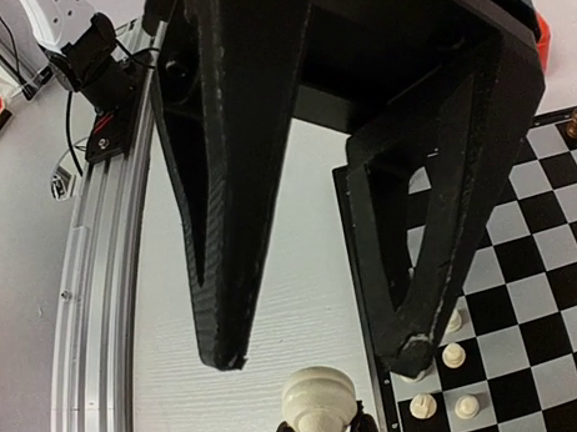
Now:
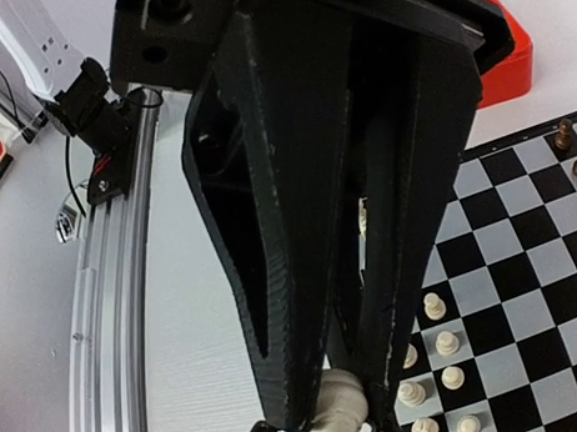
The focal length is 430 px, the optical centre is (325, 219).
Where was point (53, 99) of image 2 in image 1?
[59, 51]
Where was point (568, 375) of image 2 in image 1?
[569, 361]
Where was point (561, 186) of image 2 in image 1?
[570, 174]
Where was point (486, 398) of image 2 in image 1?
[486, 379]
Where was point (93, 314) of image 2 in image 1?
[83, 272]
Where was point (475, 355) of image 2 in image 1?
[477, 334]
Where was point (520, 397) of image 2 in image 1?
[520, 380]
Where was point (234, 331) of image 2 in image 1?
hidden
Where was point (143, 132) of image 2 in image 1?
[147, 93]
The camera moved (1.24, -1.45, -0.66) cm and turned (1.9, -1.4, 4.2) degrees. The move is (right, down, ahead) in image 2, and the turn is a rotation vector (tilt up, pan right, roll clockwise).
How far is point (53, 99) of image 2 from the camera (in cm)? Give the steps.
Match in image 1: (59, 51)
Lens distortion: too large to triangulate
Depth by eye ≈ 41.0 cm
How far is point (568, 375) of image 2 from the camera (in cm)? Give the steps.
Match in image 1: (569, 361)
Lens distortion: too large to triangulate
Depth by eye ≈ 25.1 cm
